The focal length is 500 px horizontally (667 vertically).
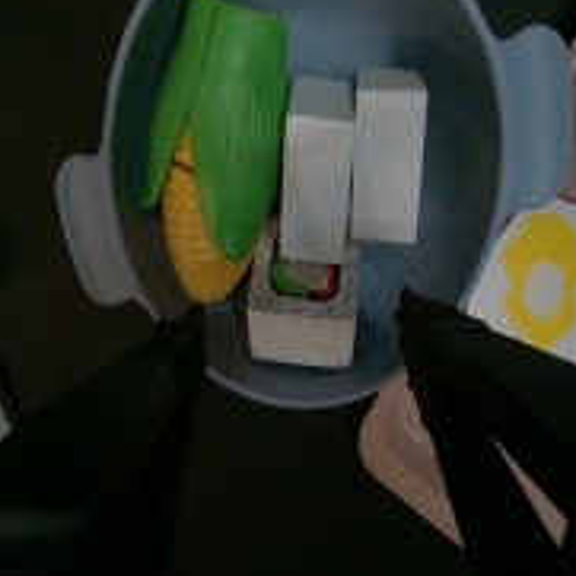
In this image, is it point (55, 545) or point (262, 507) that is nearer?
point (55, 545)

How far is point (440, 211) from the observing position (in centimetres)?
18.1

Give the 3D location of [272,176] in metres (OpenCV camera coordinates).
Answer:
(-0.005, -0.028, 0.166)

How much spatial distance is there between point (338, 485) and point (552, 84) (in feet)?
0.552

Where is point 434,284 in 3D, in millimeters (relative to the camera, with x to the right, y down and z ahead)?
(52, -1, 178)

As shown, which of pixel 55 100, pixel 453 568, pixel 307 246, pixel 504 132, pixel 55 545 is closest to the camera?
pixel 55 545

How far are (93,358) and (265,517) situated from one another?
106mm

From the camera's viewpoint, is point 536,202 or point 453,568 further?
point 453,568

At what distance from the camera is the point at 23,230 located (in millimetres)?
228

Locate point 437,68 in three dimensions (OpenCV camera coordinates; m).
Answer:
(0.050, -0.055, 0.166)

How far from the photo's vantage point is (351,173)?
164mm

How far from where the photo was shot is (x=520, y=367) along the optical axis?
0.096 metres

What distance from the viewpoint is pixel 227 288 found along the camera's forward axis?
0.179m

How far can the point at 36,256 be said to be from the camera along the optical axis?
231mm

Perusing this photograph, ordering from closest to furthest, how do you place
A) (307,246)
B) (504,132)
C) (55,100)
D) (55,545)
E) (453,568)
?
(55,545) < (504,132) < (307,246) < (55,100) < (453,568)

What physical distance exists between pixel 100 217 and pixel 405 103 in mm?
102

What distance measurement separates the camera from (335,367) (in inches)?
7.34

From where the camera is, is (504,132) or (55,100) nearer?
(504,132)

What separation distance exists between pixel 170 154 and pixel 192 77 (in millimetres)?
20

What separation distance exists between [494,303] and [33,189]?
200mm

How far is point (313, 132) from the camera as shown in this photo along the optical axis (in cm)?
16.0

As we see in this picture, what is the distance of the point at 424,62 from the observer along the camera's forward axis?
17.0 centimetres

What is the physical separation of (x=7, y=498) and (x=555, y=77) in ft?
0.492
